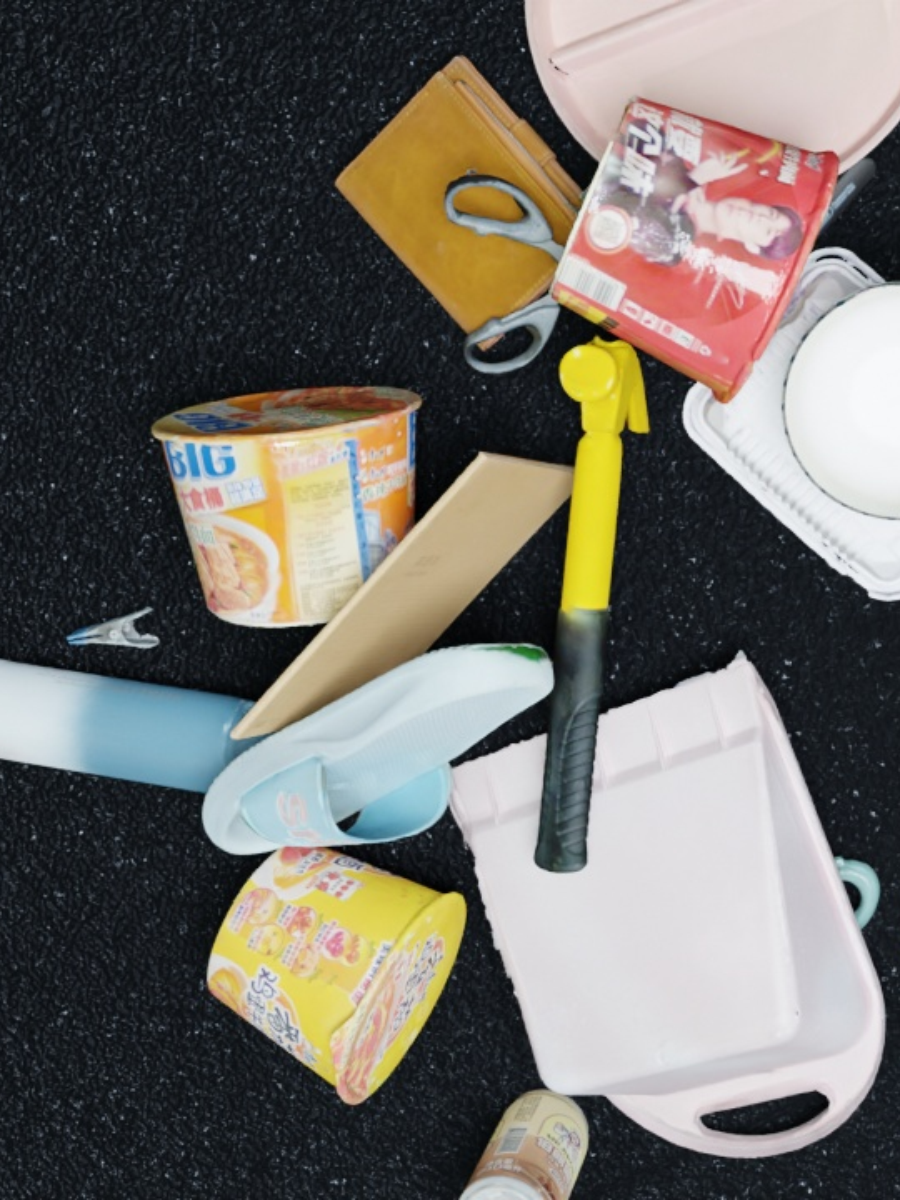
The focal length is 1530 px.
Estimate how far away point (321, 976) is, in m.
0.874
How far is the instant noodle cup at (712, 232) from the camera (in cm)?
77.4
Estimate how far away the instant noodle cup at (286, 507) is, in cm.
87.7
